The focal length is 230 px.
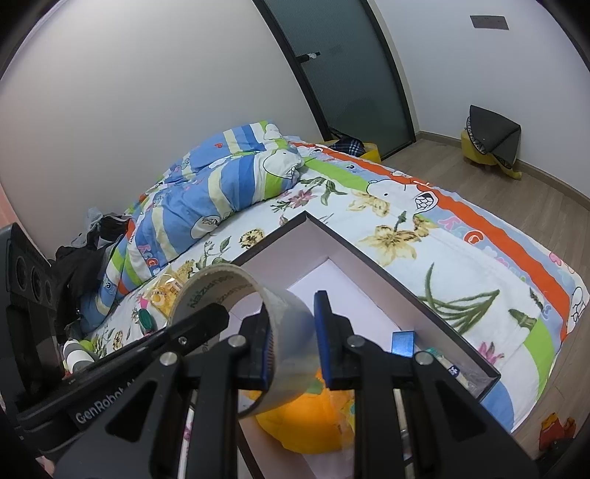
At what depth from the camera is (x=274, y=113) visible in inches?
47.81

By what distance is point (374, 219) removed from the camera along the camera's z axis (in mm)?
422

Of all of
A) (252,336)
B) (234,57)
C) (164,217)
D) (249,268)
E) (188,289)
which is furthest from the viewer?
(234,57)

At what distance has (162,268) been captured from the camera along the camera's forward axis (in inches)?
27.48

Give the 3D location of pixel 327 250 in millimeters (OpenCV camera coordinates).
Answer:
(52, 19, 378)

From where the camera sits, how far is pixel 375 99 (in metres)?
1.396

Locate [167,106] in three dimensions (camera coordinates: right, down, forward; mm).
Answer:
(-715, -739, 947)

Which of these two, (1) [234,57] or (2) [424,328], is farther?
(1) [234,57]

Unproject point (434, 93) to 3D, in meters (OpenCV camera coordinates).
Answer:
(1.071, -1.134, 1.228)

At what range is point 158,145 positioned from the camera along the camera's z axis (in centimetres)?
103.0

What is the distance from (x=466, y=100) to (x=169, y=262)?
1981mm

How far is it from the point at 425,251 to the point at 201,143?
1243 mm

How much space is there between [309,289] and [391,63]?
187.0cm

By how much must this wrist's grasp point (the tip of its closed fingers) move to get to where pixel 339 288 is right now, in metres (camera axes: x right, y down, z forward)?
(0.068, 0.043, 0.226)

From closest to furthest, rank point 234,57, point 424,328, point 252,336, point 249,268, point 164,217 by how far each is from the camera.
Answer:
point 252,336, point 424,328, point 249,268, point 164,217, point 234,57

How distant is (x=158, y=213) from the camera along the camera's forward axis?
2.140 feet

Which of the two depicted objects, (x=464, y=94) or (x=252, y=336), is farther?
(x=464, y=94)

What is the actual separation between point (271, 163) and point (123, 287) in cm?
74.0

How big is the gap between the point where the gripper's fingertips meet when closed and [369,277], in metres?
0.156

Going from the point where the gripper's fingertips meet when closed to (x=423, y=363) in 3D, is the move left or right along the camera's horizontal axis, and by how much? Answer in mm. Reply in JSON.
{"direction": "right", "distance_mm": 44}

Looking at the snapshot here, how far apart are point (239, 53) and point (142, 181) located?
3.089 feet

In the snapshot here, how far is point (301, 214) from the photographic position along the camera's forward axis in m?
0.347

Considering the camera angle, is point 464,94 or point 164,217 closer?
point 164,217

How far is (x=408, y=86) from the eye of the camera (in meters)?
1.396

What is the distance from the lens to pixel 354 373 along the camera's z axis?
0.215ft

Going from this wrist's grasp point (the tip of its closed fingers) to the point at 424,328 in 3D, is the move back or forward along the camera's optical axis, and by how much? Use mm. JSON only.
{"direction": "forward", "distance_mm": 54}

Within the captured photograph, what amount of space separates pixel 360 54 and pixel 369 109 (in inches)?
17.89
